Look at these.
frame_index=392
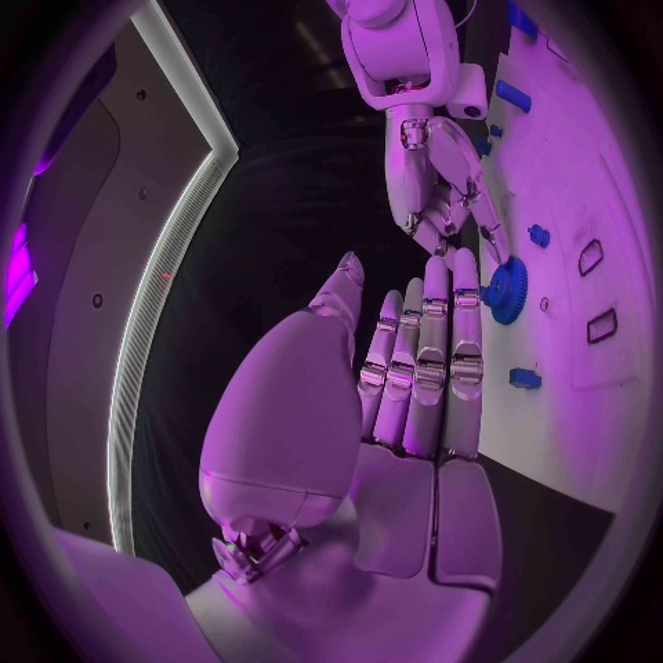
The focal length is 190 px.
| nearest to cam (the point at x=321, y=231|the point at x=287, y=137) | the point at x=321, y=231 |
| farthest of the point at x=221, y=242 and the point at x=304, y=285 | the point at x=221, y=242 |
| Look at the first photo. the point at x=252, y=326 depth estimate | 78 cm |
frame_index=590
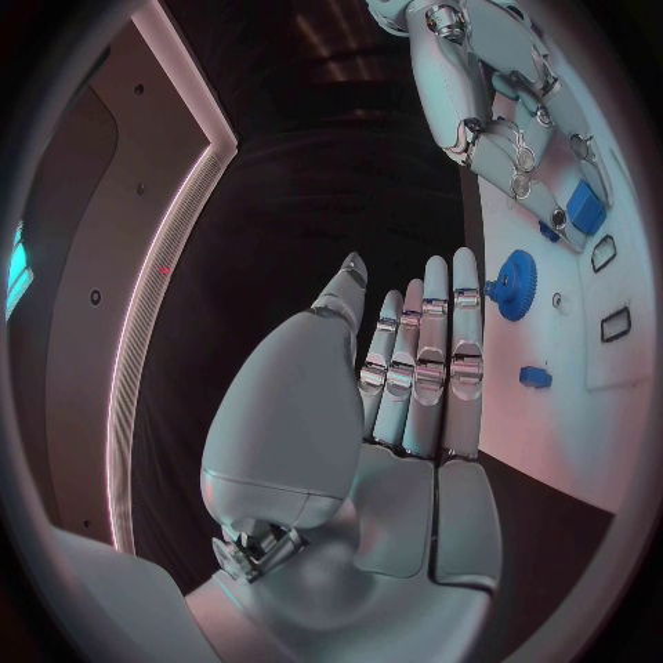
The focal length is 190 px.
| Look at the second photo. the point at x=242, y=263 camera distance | 87 cm |
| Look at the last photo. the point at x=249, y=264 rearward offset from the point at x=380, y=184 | 12 cm |
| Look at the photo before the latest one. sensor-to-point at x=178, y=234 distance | 108 cm |
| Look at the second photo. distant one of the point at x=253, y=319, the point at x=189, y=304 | the point at x=189, y=304 |
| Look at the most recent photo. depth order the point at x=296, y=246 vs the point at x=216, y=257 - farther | the point at x=216, y=257 |
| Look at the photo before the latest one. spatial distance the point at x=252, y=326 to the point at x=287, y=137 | 127 cm |
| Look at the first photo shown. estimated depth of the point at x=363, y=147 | 86 cm |
